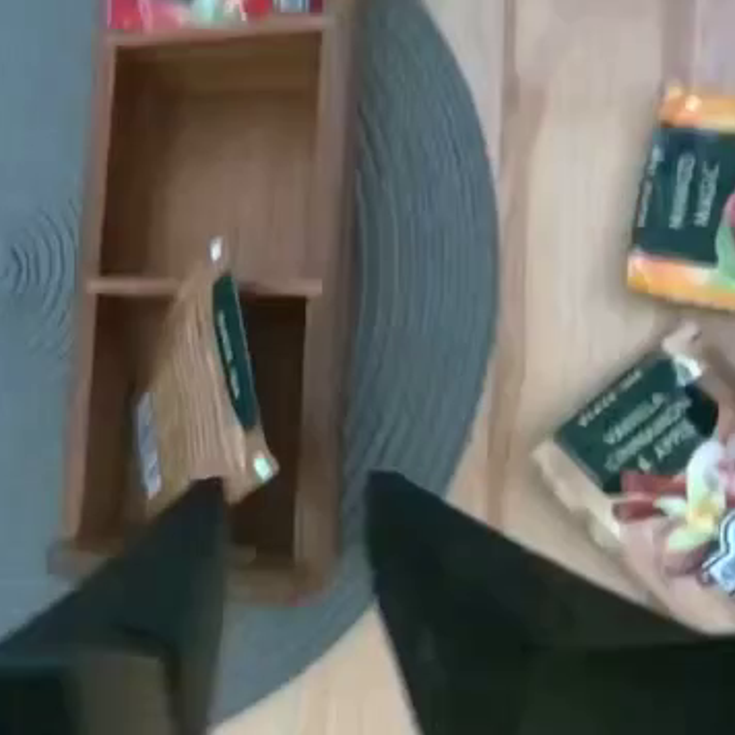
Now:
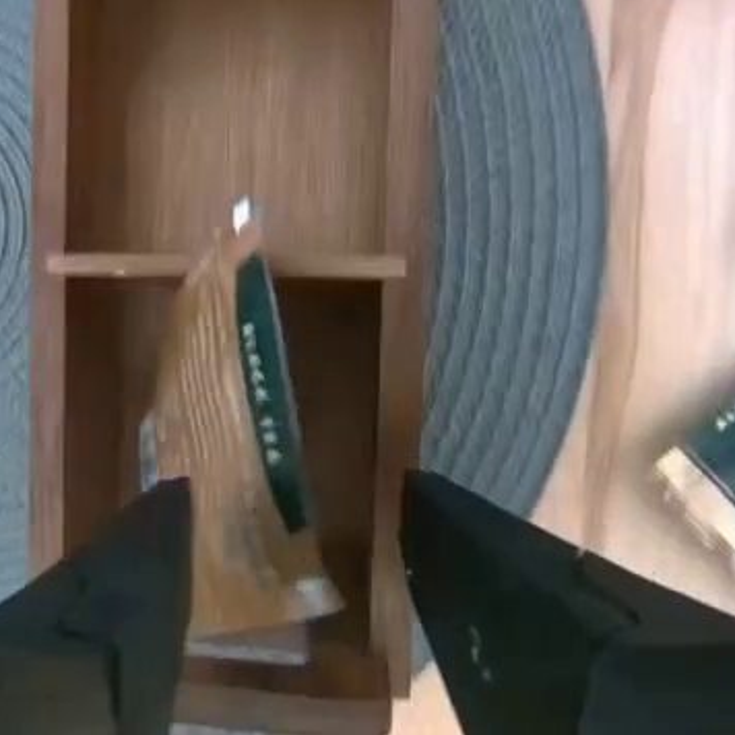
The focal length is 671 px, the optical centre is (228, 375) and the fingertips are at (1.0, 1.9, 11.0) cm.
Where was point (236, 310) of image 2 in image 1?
[212, 316]
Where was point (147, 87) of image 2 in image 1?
[166, 163]
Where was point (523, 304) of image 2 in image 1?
[437, 331]
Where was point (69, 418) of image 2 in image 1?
[94, 393]
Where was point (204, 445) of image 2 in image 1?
[187, 406]
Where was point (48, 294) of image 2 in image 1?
[85, 308]
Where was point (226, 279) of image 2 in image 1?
[205, 294]
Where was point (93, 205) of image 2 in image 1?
[121, 244]
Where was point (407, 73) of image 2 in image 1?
[330, 145]
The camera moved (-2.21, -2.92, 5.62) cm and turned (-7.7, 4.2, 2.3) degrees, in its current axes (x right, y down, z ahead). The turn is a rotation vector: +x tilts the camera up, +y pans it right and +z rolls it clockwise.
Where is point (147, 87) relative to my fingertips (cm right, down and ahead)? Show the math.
In image 1: (166, 163)
Lens distortion: small
Corrected for the turn = (166, 163) rotated by (7.7, -4.2, -2.3) degrees = (100, 60)
Disparity in x = 100 - 147 = -47 px
Pixels from centre = 100 - 228 = -128 px
Depth = (focal length * move right - pixels from centre * move ahead) / disparity = (671 * (-2.21) - (-128) * 5.62) / (-47) = (-1482.91 - (-719.36)) / (-47) = -763.55 / (-47) = 16.2 cm
Right of the camera = (x - centre x) * depth / focal length = (147 - 228) * 16.2 / 671 = -2.0 cm
Down from the camera = (y - centre y) * depth / focal length = (87 - 375) * 16.2 / 671 = -7.0 cm
From the fingertips = (right, down, depth) - fingertips = (-2.0, -7.0, 16.2) - (1.0, 1.9, 11.0) = (-3.0, -8.9, 5.2) cm
Between the fingers? no
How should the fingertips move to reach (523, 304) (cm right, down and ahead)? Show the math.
In image 1: (437, 331)
Lens distortion: small
Corrected for the turn = (437, 331) rotated by (7.7, -4.2, -2.3) degrees = (384, 233)
Disparity in x = 384 - 523 = -139 px
Pixels from centre = 384 - 228 = 156 px
Depth = (focal length * move right - pixels from centre * move ahead) / disparity = (671 * (-2.21) - 156 * 5.62) / (-139) = (-1482.91 - 876.72) / (-139) = -2359.63 / (-139) = 17.0 cm
Right of the camera = (x - centre x) * depth / focal length = (523 - 228) * 17.0 / 671 = 7.5 cm
Down from the camera = (y - centre y) * depth / focal length = (304 - 375) * 17.0 / 671 = -1.8 cm
From the fingertips = (right, down, depth) - fingertips = (7.5, -1.8, 17.0) - (1.0, 1.9, 11.0) = (6.5, -3.7, 6.0) cm
Between the fingers? no
